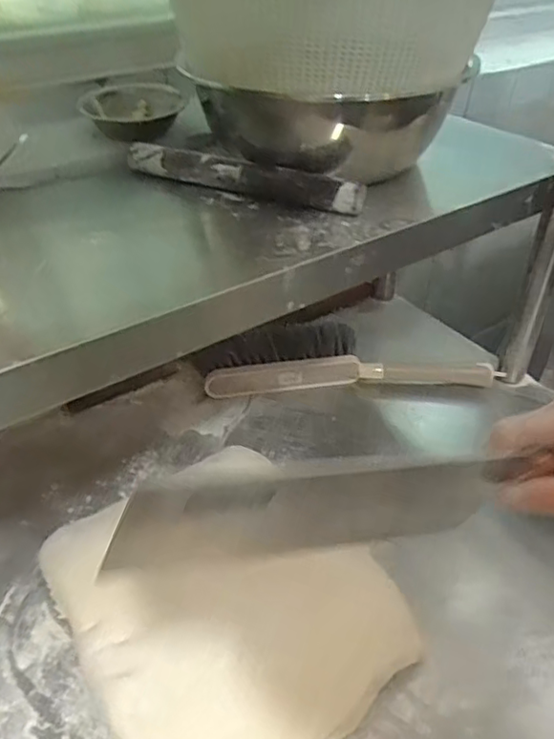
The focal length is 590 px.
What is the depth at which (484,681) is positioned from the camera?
495 mm

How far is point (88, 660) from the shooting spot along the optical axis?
45.7 centimetres

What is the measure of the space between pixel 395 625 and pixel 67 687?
0.276m

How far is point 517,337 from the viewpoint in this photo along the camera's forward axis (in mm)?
755

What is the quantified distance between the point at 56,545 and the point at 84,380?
18.6 centimetres

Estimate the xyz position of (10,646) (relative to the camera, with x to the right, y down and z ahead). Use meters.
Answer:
(-0.231, 0.240, 0.512)

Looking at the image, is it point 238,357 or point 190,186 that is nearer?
point 190,186

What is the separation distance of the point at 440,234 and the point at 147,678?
428 mm

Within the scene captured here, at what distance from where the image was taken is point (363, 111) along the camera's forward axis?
1.678 ft

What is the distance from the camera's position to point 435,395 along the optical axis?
0.774 metres

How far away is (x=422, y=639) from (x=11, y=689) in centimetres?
34.4

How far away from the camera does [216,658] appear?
44.2 centimetres

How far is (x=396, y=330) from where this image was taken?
2.870 feet

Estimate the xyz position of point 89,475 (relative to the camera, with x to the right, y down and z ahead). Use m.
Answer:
(-0.209, 0.118, 0.658)

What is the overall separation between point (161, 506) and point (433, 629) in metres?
0.380

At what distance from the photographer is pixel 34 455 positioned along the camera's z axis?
0.681 meters

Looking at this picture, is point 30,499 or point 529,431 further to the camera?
point 30,499

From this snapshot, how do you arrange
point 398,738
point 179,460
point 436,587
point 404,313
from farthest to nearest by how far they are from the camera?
point 404,313
point 179,460
point 436,587
point 398,738

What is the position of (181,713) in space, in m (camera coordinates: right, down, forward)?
(-0.067, 0.242, 0.416)

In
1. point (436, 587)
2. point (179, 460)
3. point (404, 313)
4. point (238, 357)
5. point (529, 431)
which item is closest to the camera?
point (529, 431)

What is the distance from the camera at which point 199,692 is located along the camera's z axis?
426mm

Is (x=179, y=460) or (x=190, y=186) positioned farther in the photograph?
(x=179, y=460)

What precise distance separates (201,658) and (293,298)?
0.281m
